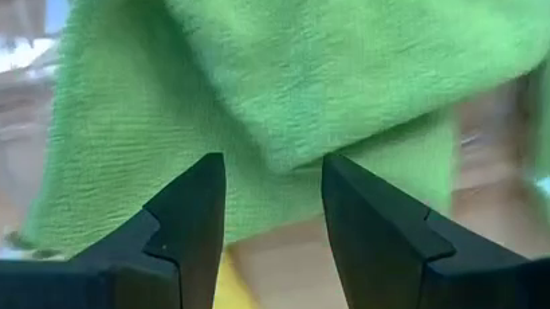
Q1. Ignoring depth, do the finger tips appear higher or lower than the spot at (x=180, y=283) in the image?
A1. In the image, the finger tips appear higher than the spot at (x=180, y=283).

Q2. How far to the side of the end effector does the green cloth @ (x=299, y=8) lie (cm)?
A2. The side-to-side move that centers the gripper on the green cloth @ (x=299, y=8) is 0.7 centimeters right.

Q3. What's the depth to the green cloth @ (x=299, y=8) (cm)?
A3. Along the camera's viewing axis, the green cloth @ (x=299, y=8) is 12.4 centimeters out.

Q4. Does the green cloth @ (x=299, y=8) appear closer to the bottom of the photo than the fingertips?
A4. No.

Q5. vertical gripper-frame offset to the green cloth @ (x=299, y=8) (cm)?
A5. The up/down move of the end effector in its own frame that lines it up with the green cloth @ (x=299, y=8) is 3.8 centimeters up.

